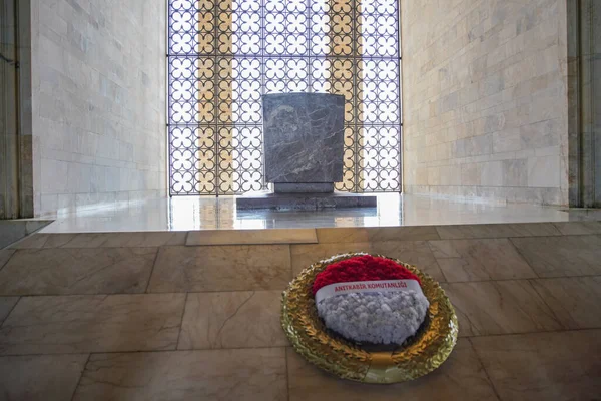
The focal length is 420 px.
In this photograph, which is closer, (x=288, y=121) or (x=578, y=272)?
(x=578, y=272)

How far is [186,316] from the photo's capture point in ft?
7.88

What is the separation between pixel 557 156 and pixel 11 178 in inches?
248

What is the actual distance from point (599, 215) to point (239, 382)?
13.4 ft

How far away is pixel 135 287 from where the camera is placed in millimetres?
2609

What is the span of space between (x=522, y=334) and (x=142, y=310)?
214 centimetres

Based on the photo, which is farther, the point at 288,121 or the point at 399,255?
the point at 288,121

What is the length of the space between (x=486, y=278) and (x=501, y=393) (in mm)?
915

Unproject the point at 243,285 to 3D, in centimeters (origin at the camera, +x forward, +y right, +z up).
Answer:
(263, -35, -53)

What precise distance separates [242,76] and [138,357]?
8817 mm

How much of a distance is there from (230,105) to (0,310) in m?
8.31

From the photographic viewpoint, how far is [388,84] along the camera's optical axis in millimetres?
10570

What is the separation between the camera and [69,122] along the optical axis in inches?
216

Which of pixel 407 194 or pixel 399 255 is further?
pixel 407 194

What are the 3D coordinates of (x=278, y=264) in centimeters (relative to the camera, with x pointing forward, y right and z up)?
(282, -14, -42)

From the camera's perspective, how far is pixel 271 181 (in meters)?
6.48

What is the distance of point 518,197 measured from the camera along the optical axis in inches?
247

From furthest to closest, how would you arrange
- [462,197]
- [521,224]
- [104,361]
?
[462,197]
[521,224]
[104,361]

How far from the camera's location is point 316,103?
644cm

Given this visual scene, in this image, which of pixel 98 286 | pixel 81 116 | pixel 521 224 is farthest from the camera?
pixel 81 116

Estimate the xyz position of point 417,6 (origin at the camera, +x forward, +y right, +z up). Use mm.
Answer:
(9656, 2659, 4417)

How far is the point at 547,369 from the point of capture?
2.12 m

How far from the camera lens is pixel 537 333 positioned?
236 cm
